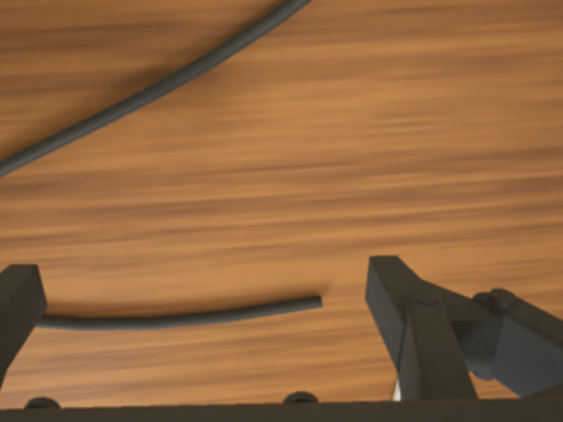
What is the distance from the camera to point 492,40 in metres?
0.18

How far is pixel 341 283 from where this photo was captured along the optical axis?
0.22m

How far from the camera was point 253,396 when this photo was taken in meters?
0.25

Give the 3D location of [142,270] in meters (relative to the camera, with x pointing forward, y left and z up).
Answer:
(0.201, 0.066, -0.028)

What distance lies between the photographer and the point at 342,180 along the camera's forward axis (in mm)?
196

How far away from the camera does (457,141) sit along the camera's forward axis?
0.20 m

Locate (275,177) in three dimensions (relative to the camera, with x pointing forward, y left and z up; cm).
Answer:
(19.0, 0.3, 1.5)

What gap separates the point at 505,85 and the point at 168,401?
228 mm

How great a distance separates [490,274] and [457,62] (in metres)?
0.11

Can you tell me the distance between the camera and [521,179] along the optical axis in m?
0.21

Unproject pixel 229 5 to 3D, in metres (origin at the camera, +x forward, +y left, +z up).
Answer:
(0.157, 0.020, 0.077)

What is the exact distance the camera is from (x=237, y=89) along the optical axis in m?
0.17

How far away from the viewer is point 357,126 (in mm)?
186

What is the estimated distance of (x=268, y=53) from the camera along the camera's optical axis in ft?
0.55

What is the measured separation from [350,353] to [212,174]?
127 mm
